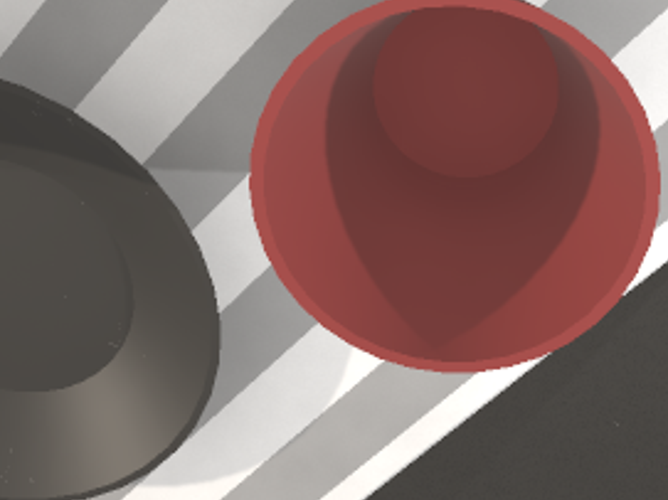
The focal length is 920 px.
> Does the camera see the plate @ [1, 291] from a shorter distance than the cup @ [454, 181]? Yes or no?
no
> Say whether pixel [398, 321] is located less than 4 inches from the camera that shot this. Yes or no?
no
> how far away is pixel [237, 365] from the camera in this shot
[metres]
It's 0.327 metres away.
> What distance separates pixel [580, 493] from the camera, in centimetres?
That's 116.9 centimetres.
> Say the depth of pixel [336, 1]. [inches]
Its depth is about 10.5 inches.
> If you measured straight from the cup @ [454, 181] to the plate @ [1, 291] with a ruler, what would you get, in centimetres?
Approximately 15.7 centimetres.
